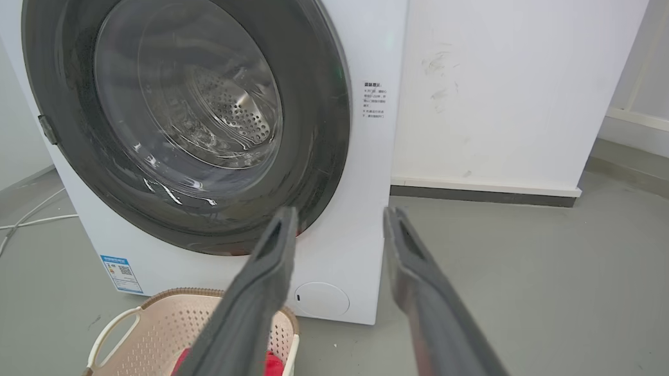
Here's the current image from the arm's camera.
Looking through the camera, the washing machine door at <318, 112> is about 15.8 inches away.
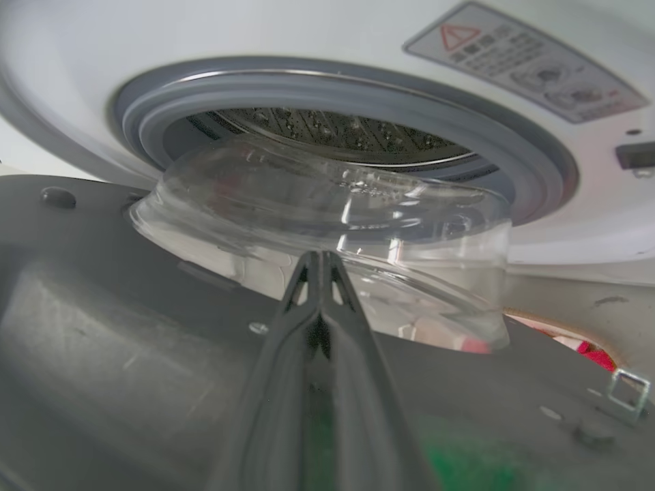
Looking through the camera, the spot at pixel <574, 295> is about 21.7 inches away.
